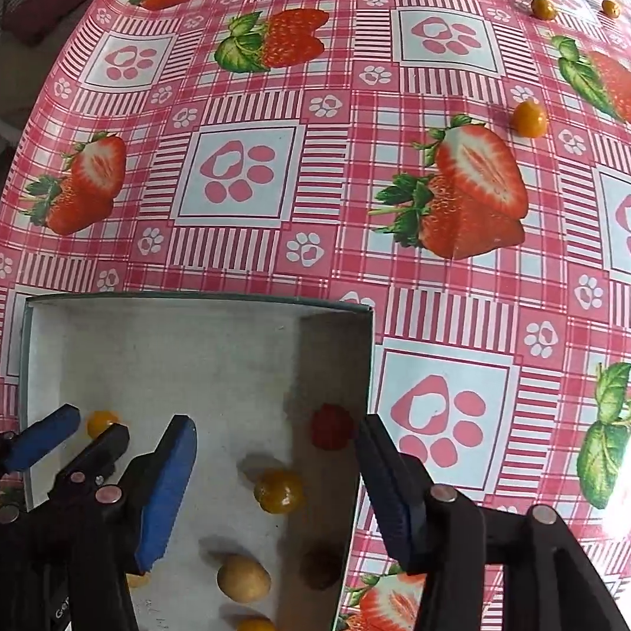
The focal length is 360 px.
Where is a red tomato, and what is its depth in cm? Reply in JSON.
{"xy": [331, 425], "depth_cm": 16.1}
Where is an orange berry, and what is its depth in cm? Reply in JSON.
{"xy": [530, 119], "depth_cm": 13.5}
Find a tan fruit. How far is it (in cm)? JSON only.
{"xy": [244, 578], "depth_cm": 15.2}
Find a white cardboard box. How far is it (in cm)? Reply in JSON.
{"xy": [195, 342], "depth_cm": 19.3}
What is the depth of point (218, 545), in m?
0.18
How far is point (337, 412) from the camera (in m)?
0.16
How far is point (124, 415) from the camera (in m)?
0.20
